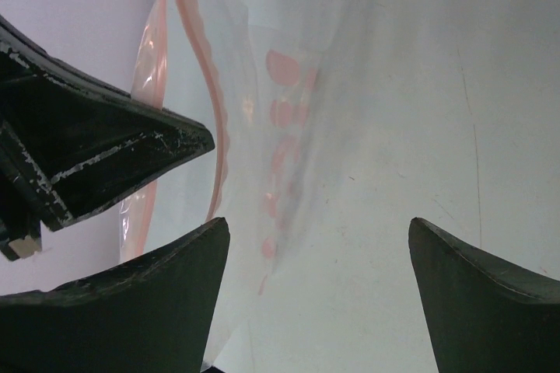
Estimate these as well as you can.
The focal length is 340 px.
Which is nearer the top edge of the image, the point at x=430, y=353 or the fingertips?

the fingertips

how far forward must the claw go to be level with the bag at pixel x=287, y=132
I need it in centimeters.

23.0

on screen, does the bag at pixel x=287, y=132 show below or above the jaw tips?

above

